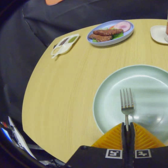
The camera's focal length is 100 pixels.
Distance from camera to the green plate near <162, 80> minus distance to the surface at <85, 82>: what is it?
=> -5.2 inches
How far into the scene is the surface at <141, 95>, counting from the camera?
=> 7.3 inches
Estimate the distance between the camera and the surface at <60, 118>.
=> 11.6 inches
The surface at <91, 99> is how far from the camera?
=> 10.3 inches
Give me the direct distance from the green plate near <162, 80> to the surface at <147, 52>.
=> 5.1 inches
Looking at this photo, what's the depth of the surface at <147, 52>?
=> 9.2 inches
